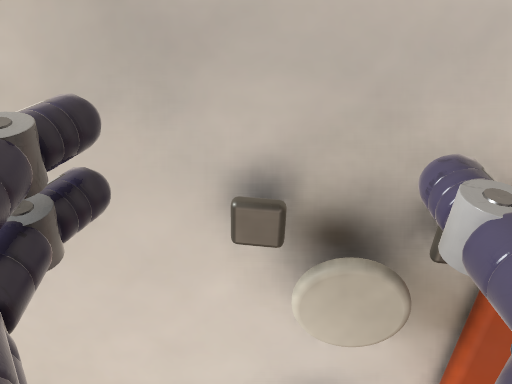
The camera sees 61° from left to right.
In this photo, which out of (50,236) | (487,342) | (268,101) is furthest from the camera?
(487,342)

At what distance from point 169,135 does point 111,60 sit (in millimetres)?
35

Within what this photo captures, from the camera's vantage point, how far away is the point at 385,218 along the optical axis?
7.30 inches

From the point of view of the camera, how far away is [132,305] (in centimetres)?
23.5

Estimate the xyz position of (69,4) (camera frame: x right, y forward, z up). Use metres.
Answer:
(-0.065, 0.152, 0.066)

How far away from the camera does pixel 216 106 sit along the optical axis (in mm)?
166

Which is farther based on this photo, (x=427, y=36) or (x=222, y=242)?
(x=222, y=242)

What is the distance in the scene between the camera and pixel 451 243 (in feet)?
0.354

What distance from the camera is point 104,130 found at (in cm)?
17.8

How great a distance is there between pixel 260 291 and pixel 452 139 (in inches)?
4.50

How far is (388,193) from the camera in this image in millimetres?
178

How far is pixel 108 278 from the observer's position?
22.6 centimetres

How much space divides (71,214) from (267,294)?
0.407ft

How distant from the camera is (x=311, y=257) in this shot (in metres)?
0.202

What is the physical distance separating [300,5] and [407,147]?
6.6 cm

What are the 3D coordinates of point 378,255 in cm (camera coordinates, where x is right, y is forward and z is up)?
(5.6, 19.7, -2.9)

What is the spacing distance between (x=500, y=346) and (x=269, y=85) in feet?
0.527

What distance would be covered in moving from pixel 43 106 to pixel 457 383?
8.86 inches

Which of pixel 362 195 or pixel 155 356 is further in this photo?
pixel 155 356

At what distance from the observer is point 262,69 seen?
15.6 centimetres

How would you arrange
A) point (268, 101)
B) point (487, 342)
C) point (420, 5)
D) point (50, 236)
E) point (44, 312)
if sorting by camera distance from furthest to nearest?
point (44, 312) → point (487, 342) → point (268, 101) → point (420, 5) → point (50, 236)

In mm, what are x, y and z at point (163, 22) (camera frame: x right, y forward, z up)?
(-32, 151, 59)

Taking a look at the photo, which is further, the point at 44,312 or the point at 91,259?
the point at 44,312
